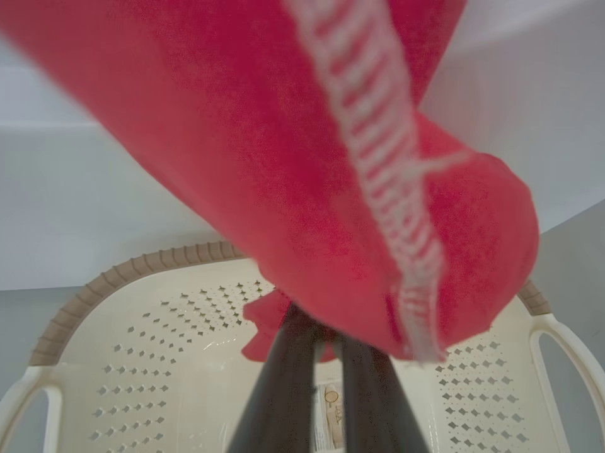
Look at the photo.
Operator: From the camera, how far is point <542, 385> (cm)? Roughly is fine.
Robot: 15
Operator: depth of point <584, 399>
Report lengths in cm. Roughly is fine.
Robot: 31
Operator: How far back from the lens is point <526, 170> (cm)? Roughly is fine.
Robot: 16
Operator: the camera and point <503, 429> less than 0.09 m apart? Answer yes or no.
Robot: no
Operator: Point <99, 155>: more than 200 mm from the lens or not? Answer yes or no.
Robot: no
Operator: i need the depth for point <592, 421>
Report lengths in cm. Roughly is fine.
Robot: 30
